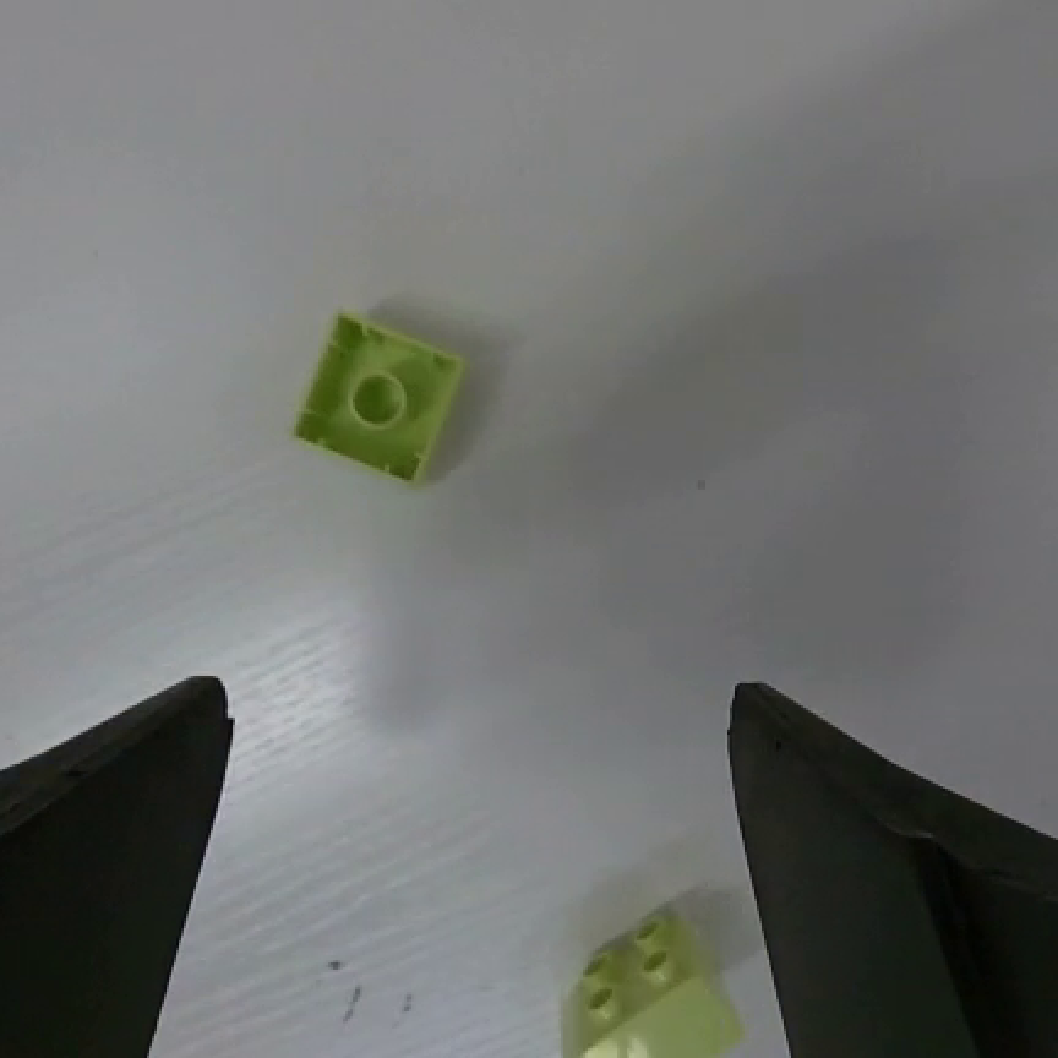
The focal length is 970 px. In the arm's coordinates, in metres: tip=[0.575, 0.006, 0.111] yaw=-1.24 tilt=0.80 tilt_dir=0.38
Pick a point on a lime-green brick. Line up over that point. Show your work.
Lime-green brick: pixel (383, 390)
Going straight down, the gripper lands at: (507, 632)
Gap right in the picture ≈ -0.028 m
Gap up in the picture ≈ 0.058 m
Picture right, in the arm's axes = (cos(yaw), sin(yaw)) = (cos(-1.24), sin(-1.24)) = (0.325, -0.946)
Picture up, in the arm's axes = (-sin(yaw), cos(yaw)) = (0.946, 0.325)
Move = gap right × picture right + gap up × picture up = -0.028 × (0.325, -0.946) + 0.058 × (0.946, 0.325) = (0.046, 0.045) m
New position = tip + move = (0.575, 0.006) + (0.046, 0.045) = (0.621, 0.051) m
Length of the move = √(0.046² + 0.045²) = 0.064 m
Lined up to begin with (within 0.02 m)? 0.064 ≥ 0.02, so no
